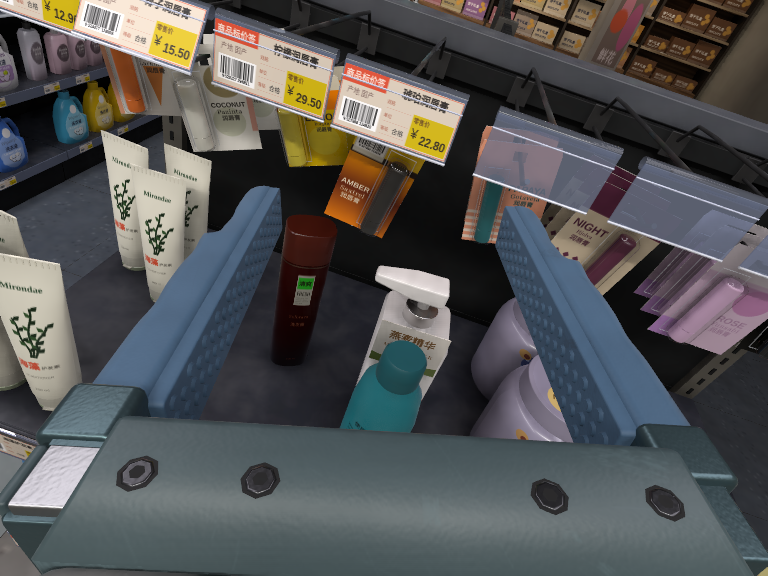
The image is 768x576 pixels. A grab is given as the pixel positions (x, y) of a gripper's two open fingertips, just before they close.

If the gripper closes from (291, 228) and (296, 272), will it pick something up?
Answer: Yes

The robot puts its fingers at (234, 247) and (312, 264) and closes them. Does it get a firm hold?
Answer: No

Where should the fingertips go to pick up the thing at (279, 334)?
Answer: [[276, 244], [338, 255]]

